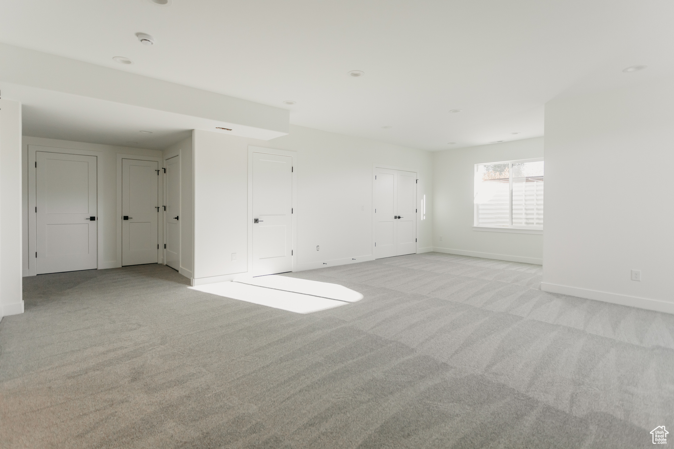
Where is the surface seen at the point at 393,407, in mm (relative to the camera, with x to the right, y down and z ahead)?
(345, 1112, 2053)

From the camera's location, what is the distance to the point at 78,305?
4.14 m

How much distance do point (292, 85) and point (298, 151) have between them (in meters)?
2.20

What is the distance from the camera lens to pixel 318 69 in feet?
12.3

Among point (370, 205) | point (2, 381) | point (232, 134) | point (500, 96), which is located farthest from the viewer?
point (370, 205)

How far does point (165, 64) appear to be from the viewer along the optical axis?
3.63m

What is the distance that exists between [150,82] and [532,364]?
15.9 ft

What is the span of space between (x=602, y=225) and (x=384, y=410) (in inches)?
161

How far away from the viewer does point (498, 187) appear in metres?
8.06

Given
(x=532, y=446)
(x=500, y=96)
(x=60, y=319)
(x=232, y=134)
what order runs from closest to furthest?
(x=532, y=446) → (x=60, y=319) → (x=500, y=96) → (x=232, y=134)

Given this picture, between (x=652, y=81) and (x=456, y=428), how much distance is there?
4.69m

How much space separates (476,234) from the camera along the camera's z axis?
845 centimetres

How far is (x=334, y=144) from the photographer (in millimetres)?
6980

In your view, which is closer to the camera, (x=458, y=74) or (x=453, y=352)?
(x=453, y=352)

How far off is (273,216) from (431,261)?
146 inches

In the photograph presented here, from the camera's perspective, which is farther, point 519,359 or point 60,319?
point 60,319

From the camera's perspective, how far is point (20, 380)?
7.72 feet

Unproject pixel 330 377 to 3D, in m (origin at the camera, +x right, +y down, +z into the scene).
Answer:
(-0.05, 1.09, 2.42)

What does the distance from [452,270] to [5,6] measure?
6694 mm

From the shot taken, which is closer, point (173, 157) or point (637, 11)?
point (637, 11)

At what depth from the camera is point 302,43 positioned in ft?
10.4

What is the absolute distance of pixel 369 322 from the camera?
11.7 feet

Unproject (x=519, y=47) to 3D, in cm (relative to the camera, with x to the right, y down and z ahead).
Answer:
(173, -167, 320)
